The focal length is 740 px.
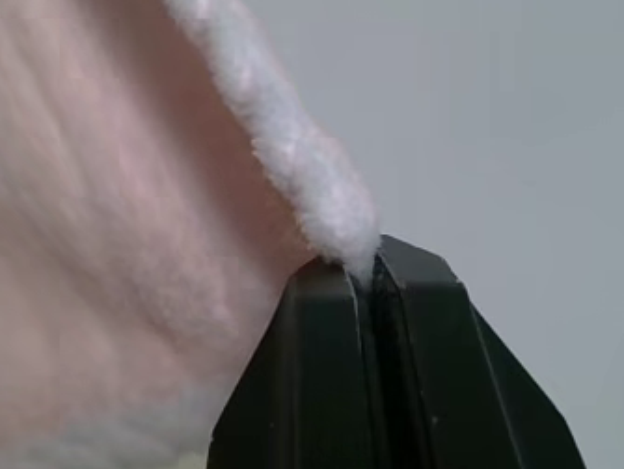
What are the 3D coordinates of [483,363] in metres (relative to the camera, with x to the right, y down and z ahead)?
(0.016, 0.012, 0.071)

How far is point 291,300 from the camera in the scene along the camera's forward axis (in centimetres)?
7.9

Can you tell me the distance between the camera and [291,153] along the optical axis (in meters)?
0.096

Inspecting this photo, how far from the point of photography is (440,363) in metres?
0.070

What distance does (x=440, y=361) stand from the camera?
7.0 cm

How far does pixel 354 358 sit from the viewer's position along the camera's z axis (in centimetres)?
7.1

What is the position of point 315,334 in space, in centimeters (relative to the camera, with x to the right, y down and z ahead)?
(0.0, 1.0, 7.4)

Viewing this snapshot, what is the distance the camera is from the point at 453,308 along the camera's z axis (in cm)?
7.7

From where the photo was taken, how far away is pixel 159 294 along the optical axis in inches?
4.25

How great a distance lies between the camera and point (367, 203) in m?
0.092

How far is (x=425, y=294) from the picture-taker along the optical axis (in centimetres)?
7.8

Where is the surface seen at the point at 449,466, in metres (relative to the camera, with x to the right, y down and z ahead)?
(0.011, 0.019, 0.061)
